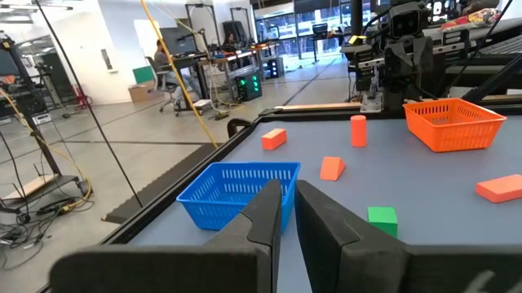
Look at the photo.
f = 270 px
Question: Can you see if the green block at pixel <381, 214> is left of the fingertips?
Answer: no

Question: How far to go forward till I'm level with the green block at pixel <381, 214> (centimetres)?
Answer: roughly 16.7 centimetres

